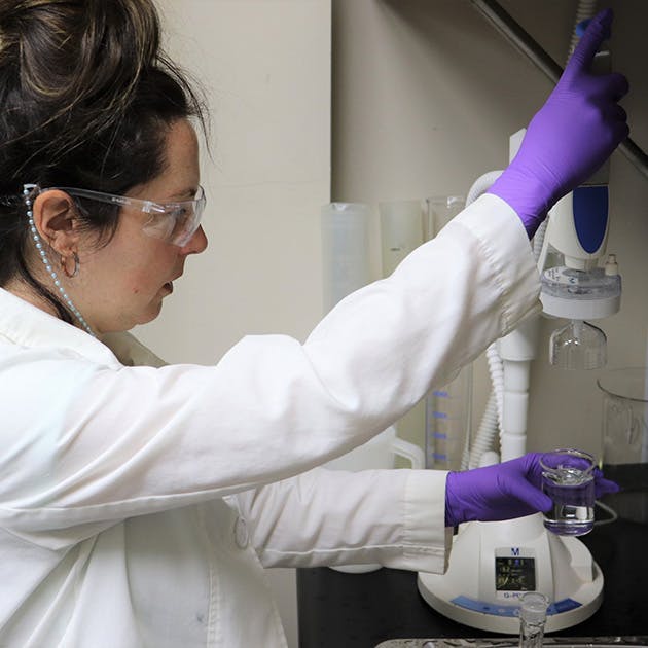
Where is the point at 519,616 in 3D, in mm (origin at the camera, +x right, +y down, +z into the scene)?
(267, 398, 1225)

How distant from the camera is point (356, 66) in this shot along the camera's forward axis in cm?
178

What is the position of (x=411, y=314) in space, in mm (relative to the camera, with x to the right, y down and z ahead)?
(87, -10, 896)

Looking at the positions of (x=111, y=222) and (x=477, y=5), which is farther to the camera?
(x=477, y=5)

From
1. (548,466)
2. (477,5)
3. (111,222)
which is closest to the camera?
(111,222)

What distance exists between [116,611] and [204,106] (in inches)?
27.7

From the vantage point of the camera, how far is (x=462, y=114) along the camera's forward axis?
5.91 ft

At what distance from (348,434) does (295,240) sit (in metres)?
0.98

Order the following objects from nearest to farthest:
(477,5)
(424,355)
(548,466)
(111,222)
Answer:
1. (424,355)
2. (111,222)
3. (548,466)
4. (477,5)

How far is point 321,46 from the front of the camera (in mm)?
1726

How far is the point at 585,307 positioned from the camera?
1.12 meters

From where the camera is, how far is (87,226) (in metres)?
1.05

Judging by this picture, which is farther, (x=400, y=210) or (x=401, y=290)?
(x=400, y=210)

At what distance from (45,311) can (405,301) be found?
452 mm

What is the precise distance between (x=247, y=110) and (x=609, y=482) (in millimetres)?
975

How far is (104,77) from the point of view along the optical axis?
1006 mm

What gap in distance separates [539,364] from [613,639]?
679mm

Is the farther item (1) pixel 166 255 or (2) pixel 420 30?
(2) pixel 420 30

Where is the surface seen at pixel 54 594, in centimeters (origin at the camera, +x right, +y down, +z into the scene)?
(-31, 31, 102)

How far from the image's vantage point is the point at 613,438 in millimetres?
1827

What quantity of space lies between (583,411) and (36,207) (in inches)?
51.6

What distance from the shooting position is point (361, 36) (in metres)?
1.76

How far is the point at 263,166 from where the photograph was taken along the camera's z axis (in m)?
1.79
